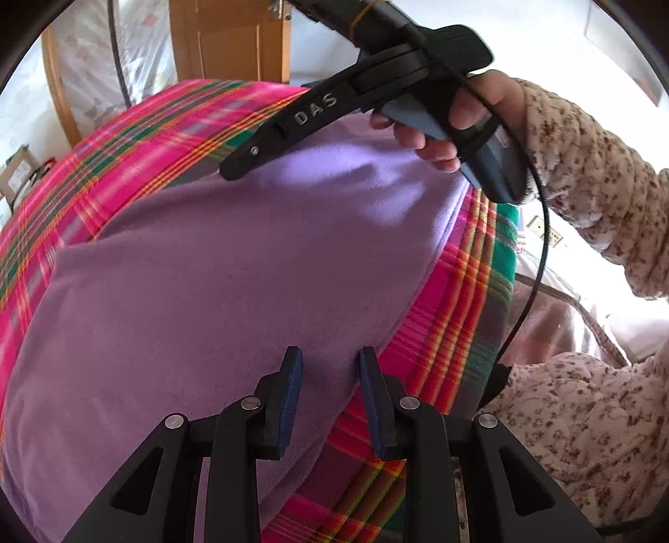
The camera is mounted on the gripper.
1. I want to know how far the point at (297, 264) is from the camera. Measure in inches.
Depth: 6.0 in.
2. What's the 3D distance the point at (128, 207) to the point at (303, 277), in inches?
Around 6.1 in.
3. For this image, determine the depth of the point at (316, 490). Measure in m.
It's 0.100 m away.
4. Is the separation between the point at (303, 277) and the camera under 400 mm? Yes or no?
Yes
